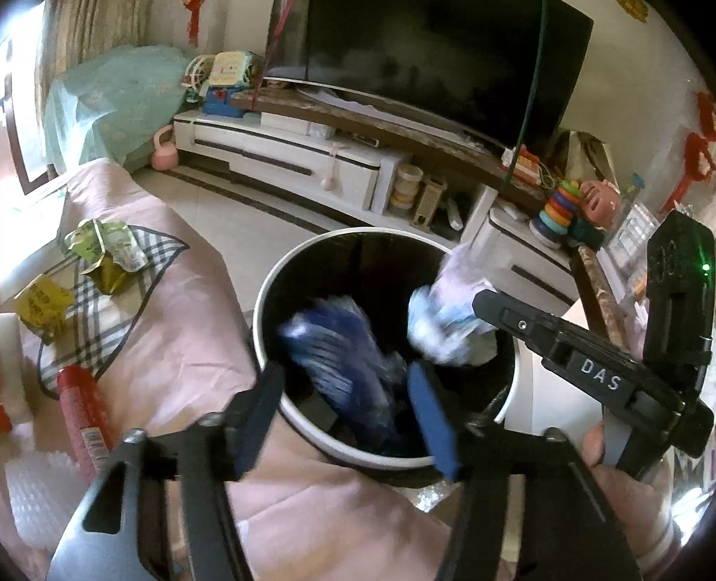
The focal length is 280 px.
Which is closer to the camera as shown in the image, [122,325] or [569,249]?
[122,325]

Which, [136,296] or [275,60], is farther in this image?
[275,60]

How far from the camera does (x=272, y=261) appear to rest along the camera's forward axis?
3.048ft

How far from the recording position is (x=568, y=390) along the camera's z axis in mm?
507

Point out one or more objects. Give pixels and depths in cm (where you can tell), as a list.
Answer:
- red can (85, 414)
- yellow wrapper (42, 305)
- pink cover (185, 342): 16.5 cm
- television (430, 56)
- round white trash bin (285, 405)
- white TV cabinet (285, 156): 98.0 cm

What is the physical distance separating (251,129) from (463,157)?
2.705ft

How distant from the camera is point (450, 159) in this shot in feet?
2.583

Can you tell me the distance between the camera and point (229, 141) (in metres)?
1.024

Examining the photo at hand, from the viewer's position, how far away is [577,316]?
1.819 feet

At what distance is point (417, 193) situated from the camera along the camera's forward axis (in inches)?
38.34

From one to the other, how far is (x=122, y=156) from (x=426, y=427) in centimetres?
163.9

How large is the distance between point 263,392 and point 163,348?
0.410ft

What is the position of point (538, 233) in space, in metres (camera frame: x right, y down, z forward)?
(0.606, -0.191, 0.789)

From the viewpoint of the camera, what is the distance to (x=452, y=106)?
0.808 meters

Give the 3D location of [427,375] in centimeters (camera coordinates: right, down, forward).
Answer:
(2.7, 3.3, 10.3)

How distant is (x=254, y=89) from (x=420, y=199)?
877mm

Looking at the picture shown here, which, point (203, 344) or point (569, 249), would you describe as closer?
point (203, 344)

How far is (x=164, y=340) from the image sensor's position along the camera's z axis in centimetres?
16.3
